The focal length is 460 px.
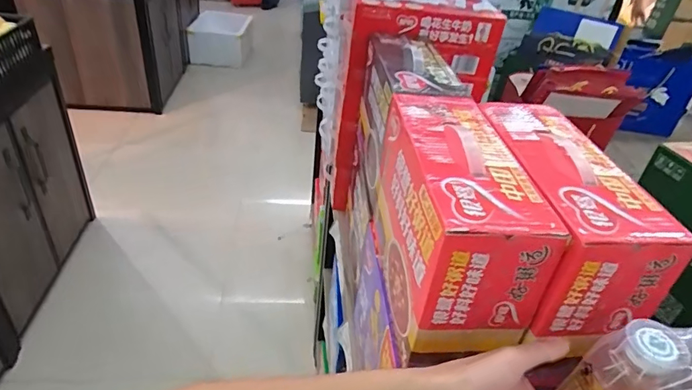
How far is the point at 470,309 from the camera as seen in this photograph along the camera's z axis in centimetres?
41.7

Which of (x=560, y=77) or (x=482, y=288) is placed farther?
(x=560, y=77)

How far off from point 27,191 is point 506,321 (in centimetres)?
206.3

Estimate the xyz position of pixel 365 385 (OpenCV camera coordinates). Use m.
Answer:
(0.015, 0.145, 0.346)

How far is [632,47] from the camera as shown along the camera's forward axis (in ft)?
5.332

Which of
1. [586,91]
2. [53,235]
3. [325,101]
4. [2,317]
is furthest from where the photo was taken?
[53,235]

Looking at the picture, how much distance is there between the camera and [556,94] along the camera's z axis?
1143mm

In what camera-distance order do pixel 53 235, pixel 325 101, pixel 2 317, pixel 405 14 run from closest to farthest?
pixel 405 14 < pixel 325 101 < pixel 2 317 < pixel 53 235

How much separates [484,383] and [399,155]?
26.4 centimetres

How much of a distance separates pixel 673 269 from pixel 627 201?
6.9cm

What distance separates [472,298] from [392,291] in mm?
141

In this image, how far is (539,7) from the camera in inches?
67.61

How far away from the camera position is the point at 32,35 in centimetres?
193.9

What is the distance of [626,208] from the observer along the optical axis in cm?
42.0

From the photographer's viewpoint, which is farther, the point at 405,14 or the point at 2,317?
the point at 2,317

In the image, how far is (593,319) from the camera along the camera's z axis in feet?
1.396

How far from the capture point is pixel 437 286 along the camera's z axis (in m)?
0.397

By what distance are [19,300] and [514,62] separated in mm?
2109

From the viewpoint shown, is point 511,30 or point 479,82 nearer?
point 479,82

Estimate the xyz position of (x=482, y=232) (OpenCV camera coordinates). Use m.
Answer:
(0.110, 0.030, 0.366)

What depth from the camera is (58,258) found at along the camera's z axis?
2234 mm

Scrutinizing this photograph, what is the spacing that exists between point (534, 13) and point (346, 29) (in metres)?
1.073

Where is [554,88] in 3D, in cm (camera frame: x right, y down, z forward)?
(53.0, -27.0, 115.8)
